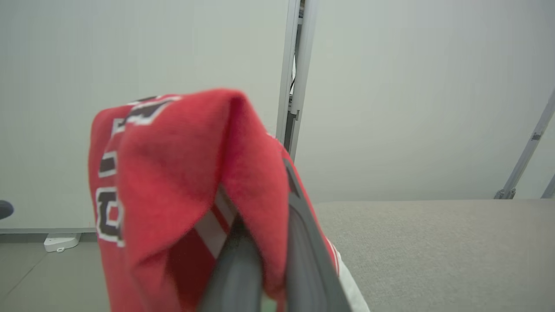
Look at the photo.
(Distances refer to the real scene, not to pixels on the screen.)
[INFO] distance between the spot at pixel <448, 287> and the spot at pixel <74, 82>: 86.4 cm
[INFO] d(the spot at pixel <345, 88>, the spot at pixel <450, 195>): 75.0 cm
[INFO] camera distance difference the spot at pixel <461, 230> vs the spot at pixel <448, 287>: 11.4 cm
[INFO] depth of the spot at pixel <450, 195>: 93.3 cm
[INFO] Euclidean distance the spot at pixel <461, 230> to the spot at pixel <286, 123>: 49.0 cm
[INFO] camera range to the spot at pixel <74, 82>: 51.9 cm
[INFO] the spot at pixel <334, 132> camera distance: 70.6 cm
